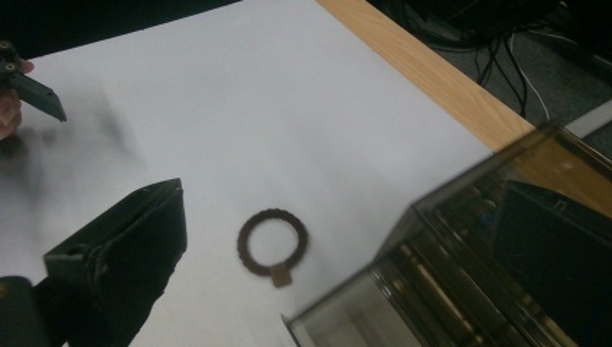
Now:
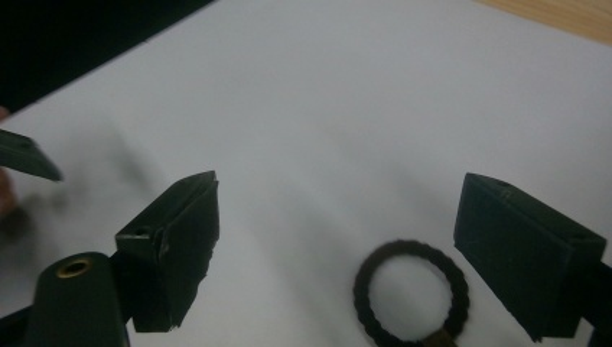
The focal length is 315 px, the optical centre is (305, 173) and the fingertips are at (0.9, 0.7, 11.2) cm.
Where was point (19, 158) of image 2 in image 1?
[42, 100]
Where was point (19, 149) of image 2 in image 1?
[45, 95]
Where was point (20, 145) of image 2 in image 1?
[47, 93]
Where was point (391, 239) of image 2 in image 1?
[269, 209]
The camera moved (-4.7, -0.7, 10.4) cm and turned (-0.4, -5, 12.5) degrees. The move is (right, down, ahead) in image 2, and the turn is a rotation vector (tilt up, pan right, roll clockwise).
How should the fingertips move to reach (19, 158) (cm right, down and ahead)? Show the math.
Same point in image 1: (42, 100)
Lens distortion: small
With the camera's turn undone = (42, 100) rotated by (0.4, 5, -12.5) degrees = (76, 155)
Parallax in x = 76 - 19 = 57 px
Pixels from centre = 76 - 305 = -229 px
Depth = (focal length × move right - pixels from centre × move ahead) / parallax = (315 × (-4.7) - (-229) × 10.4) / 57 = (-1480.5 - (-2381.6)) / 57 = 901.1 / 57 = 15.8 cm
Right of the camera ≈ -14.5 cm
Down from the camera ≈ -0.8 cm
From the fingertips = (right, down, depth) - fingertips = (-14.5, -0.8, 15.8) - (0.9, 0.7, 11.2) = (-15.4, -1.5, 4.6) cm
Between the fingers? no
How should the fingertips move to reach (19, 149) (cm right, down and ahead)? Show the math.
Same point in image 1: (45, 95)
Lens distortion: small
With the camera's turn undone = (45, 95) rotated by (0.4, 5, -12.5) degrees = (78, 149)
Parallax in x = 78 - 19 = 59 px
Pixels from centre = 78 - 305 = -227 px
Depth = (focal length × move right - pixels from centre × move ahead) / parallax = (315 × (-4.7) - (-227) × 10.4) / 59 = (-1480.5 - (-2360.8)) / 59 = 880.3 / 59 = 14.9 cm
Right of the camera ≈ -13.7 cm
Down from the camera ≈ -1.1 cm
From the fingertips = (right, down, depth) - fingertips = (-13.7, -1.1, 14.9) - (0.9, 0.7, 11.2) = (-14.6, -1.8, 3.7) cm
Between the fingers? no
